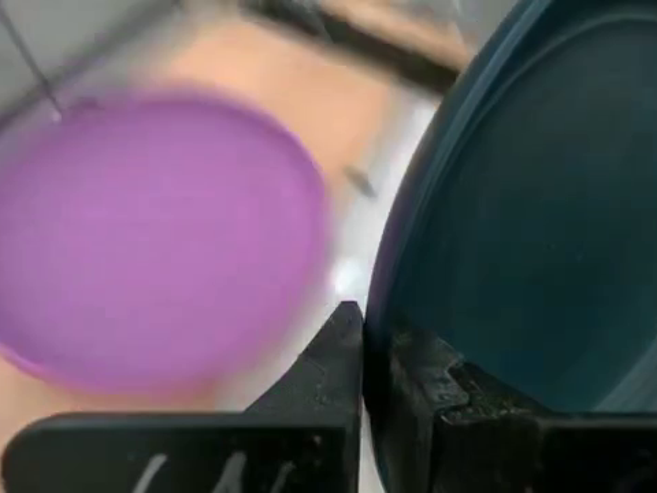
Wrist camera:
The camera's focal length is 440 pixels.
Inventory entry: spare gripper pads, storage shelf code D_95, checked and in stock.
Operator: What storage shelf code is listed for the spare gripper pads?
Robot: The storage shelf code listed is D_95.
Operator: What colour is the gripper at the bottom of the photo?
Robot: The gripper is black.
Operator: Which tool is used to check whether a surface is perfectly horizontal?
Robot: A spirit level
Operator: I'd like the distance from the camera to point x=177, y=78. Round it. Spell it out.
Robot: fifty-six centimetres
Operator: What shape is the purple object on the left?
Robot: Round, like a disc
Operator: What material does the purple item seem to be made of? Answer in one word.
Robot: Plastic
